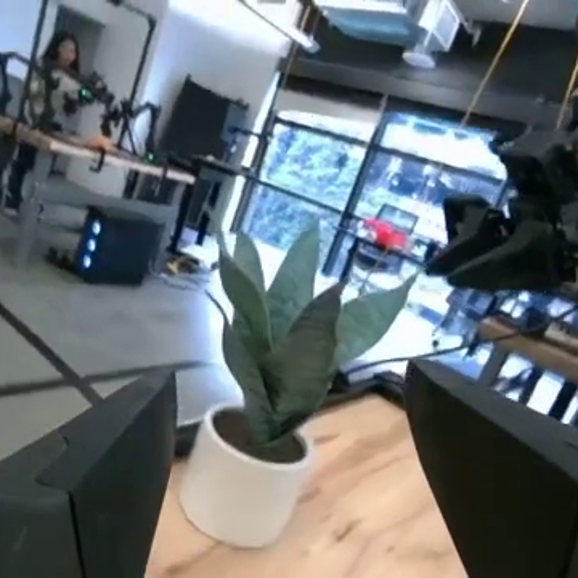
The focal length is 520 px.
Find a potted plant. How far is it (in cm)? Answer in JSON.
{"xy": [294, 334], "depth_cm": 33.2}
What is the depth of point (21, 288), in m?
3.11
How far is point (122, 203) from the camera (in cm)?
365.8
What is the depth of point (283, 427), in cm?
39.9
